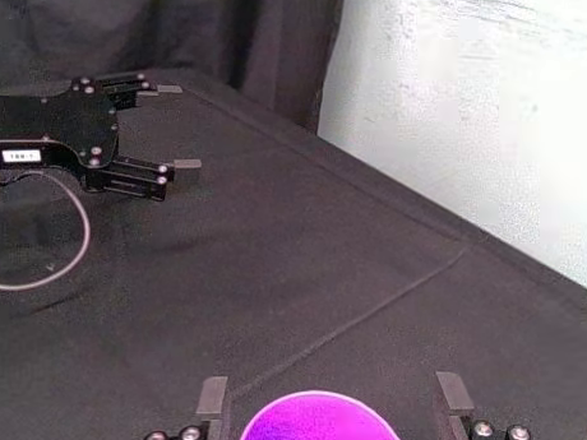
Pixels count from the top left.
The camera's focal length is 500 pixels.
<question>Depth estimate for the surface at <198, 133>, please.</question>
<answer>24.3 in.</answer>
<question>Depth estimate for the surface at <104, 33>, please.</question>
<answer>28.7 in.</answer>
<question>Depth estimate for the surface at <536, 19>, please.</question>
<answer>25.5 in.</answer>
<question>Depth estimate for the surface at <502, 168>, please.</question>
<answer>29.2 in.</answer>
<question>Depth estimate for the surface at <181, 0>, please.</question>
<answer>29.1 in.</answer>
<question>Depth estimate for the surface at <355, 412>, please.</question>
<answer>7.9 in.</answer>
